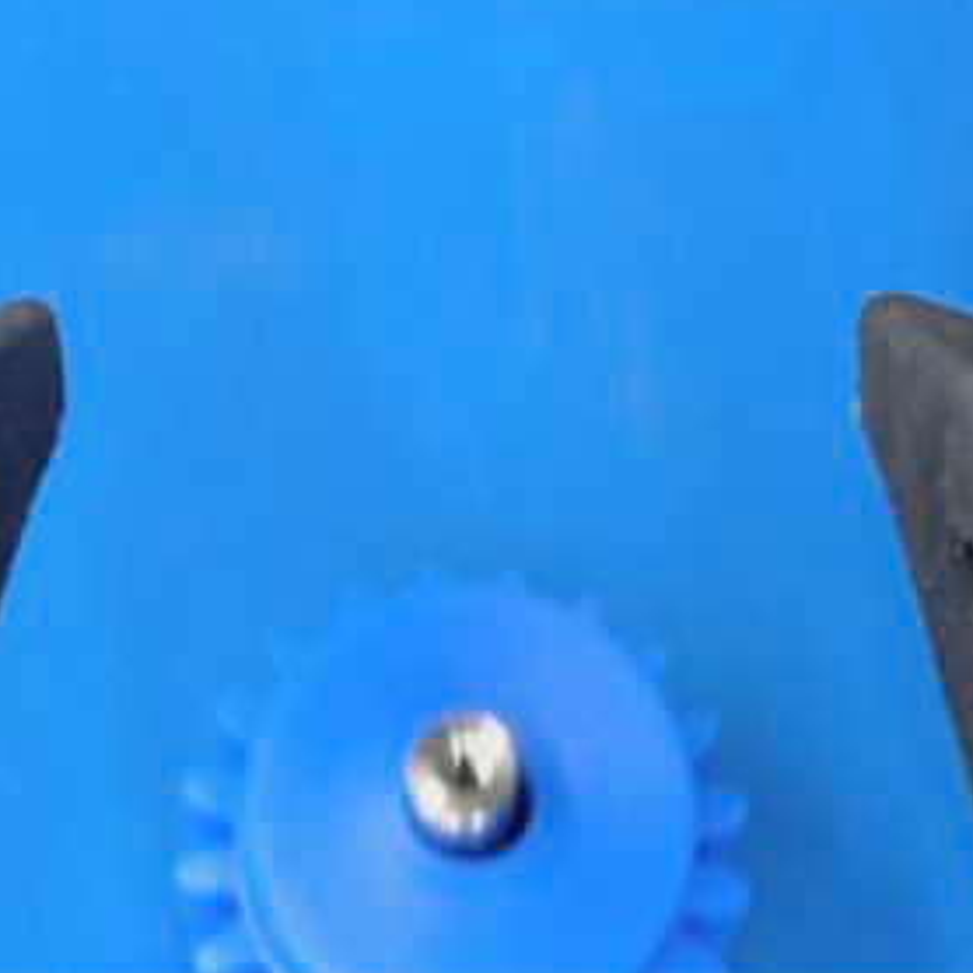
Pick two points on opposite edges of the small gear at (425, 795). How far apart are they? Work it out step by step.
Real span ≈ 6.2 cm
Endpoints: (185, 799), (735, 791)
Span in pixels = √((735 − 185)² + (799 − 791)²) = 550 px
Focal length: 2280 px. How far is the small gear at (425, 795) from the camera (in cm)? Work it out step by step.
Distance = focal length × real span / span in pixels = 2280 × 6.2 / 550 = 25.7 cm
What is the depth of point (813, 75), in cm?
34.5
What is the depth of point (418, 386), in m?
0.314
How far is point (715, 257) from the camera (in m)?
0.328
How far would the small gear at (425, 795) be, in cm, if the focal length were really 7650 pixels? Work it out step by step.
Distance = focal length × real span / span in pixels = 7650 × 6.2 / 550 = 86.2 cm
